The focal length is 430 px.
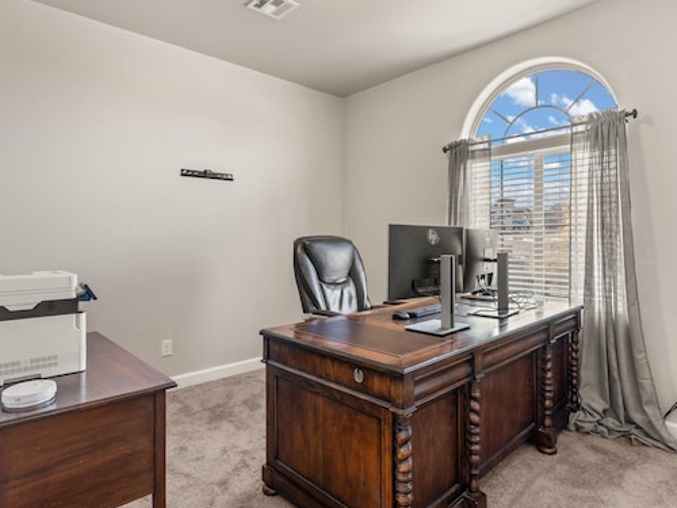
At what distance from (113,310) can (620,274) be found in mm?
3317

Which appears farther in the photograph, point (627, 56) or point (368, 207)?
point (368, 207)

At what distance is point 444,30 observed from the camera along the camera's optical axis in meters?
2.94

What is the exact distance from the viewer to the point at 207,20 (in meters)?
2.88

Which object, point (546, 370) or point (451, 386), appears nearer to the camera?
point (451, 386)

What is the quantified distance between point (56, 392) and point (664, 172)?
303 cm

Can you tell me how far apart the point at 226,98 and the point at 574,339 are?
3.16 meters

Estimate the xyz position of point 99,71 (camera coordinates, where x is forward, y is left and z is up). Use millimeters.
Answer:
(2960, 1620, 1248)

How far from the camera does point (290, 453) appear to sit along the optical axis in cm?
188

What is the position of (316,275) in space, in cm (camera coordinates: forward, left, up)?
(274, 14, -14)

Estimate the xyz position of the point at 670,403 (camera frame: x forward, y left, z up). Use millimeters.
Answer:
(2360, -1907, -853)

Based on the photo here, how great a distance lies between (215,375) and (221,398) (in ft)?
1.49

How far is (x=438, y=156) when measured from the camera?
3588 mm

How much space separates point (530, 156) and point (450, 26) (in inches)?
42.8

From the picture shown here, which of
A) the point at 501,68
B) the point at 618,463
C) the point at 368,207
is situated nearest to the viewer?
the point at 618,463

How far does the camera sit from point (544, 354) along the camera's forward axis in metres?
2.26

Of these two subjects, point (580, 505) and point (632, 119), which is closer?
point (580, 505)

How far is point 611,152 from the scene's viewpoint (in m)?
2.45

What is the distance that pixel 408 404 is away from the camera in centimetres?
140

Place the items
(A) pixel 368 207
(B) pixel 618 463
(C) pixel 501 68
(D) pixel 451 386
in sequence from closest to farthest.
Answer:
(D) pixel 451 386 → (B) pixel 618 463 → (C) pixel 501 68 → (A) pixel 368 207

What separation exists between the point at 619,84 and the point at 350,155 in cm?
251

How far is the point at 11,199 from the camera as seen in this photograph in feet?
8.79

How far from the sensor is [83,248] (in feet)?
9.64
